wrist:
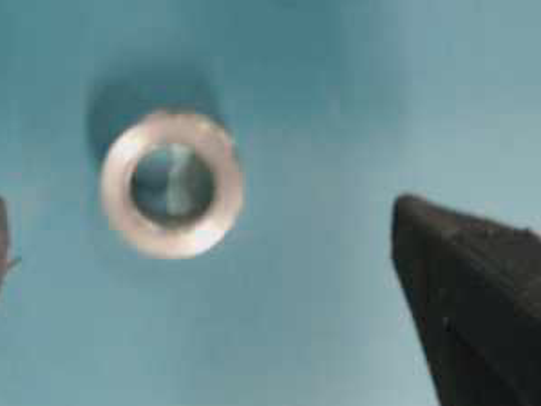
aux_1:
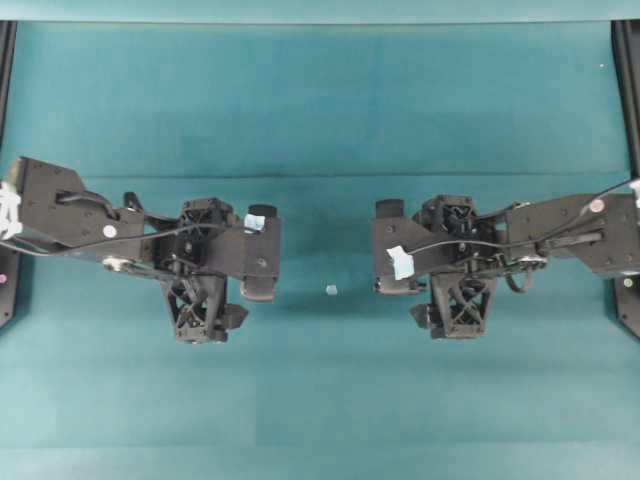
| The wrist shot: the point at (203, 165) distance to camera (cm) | 20.6 |
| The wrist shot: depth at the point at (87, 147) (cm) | 20.5 |
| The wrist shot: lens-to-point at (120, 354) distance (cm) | 21.2 |
